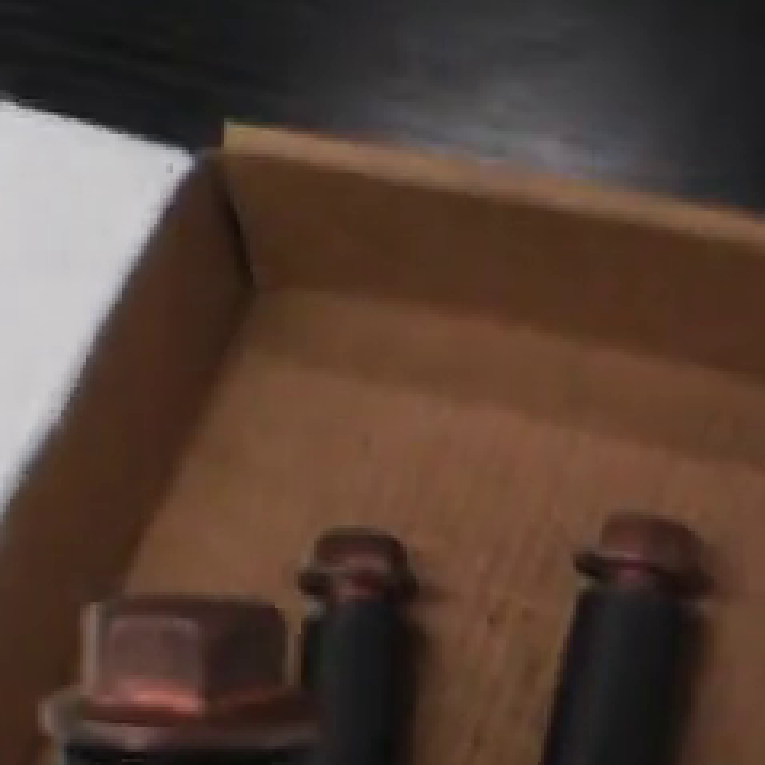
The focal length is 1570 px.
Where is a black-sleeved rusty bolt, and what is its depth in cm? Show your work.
Location: (625, 667)
Edge pixels: (546, 741), (666, 761)
Size in pixels = √((666 - 546)² + (761 - 741)²) = 122 px
Actual size ≈ 1.9 cm
Distance = focal length × actual size / size in pixels = 1570 × 1.9 / 122 = 24.5 cm
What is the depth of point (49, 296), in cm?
31.0
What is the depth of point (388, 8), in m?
0.314
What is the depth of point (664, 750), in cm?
24.6
